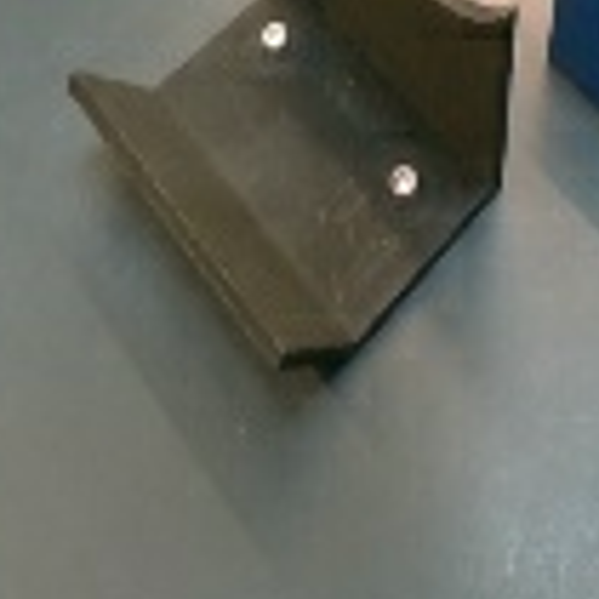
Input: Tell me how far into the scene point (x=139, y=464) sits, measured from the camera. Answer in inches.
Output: 12.3in
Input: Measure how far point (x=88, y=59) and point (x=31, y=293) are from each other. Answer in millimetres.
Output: 83mm
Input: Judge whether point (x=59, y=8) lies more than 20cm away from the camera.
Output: Yes
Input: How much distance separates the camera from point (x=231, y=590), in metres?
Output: 0.292m
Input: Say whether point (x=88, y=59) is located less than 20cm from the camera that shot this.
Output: No
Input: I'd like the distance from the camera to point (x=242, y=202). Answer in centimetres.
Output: 33.7cm
